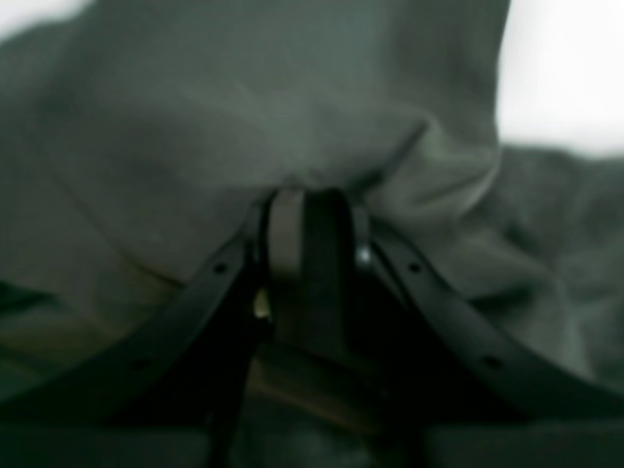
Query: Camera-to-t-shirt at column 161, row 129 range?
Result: Depth: 12.9 centimetres.
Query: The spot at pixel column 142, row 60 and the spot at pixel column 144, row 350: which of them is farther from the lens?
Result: The spot at pixel column 142, row 60 lies farther out.
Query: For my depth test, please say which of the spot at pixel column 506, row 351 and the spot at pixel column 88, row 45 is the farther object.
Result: The spot at pixel column 88, row 45.
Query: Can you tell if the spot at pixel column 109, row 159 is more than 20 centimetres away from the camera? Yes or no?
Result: no
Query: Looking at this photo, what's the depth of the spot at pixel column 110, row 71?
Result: 13.0 centimetres.
